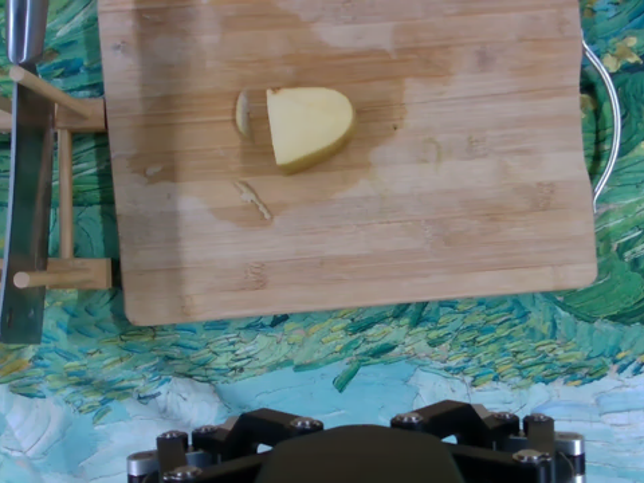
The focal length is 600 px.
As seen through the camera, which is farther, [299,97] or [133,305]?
[133,305]

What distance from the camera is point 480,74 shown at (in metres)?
0.42

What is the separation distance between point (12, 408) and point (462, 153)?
0.37 m

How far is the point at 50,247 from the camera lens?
0.44m

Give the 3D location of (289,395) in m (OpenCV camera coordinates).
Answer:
(-0.024, 0.112, 0.444)

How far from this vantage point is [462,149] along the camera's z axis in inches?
16.57

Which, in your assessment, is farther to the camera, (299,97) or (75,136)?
(75,136)

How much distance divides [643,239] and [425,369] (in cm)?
18.5

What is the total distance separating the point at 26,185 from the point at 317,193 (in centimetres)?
18.0

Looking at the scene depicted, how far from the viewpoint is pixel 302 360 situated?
44.3 centimetres

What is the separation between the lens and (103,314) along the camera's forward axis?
44.9cm

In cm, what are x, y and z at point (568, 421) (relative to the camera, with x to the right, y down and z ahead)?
(18.0, 13.2, 43.4)

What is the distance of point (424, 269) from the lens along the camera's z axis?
424 mm

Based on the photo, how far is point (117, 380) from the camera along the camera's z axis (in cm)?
44.9

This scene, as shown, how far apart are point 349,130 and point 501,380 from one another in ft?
0.69

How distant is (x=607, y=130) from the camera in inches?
16.97

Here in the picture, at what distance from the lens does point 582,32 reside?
0.43 meters

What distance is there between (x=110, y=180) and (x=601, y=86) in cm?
36.0

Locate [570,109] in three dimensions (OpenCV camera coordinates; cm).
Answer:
(17.4, -9.3, 41.7)

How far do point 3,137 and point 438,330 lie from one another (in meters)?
0.34

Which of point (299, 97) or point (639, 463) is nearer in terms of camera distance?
point (299, 97)
